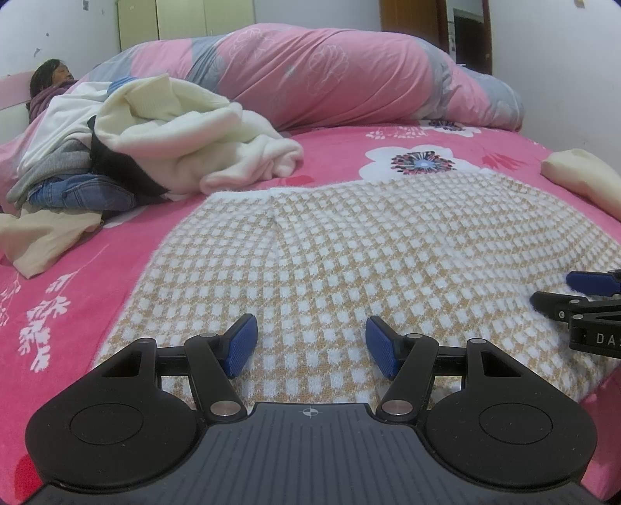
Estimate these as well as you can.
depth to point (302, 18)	178.3 cm
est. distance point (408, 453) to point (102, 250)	41.8 cm
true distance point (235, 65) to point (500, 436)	70.9 cm
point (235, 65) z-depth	53.5 cm
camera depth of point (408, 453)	4.7 cm
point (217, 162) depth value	43.0 cm
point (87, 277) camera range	27.2 cm
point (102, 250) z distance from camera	32.5 cm
